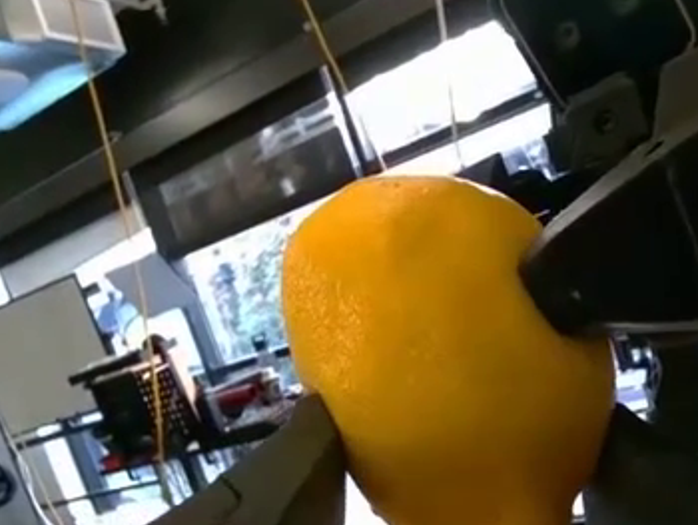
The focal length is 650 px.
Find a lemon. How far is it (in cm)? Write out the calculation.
Position in the image: (467, 396)
Opposite edges: (341, 437), (543, 319)
Apparent span = sqrt((543 - 341)**2 + (437 - 319)**2) = 234 px
Actual span ~ 3.2 cm
Distance = focal length * actual span / apparent span = 650 * 3.2 / 234 = 8.9 cm
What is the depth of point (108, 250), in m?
3.908
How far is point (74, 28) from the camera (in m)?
3.101
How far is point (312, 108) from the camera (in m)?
3.491
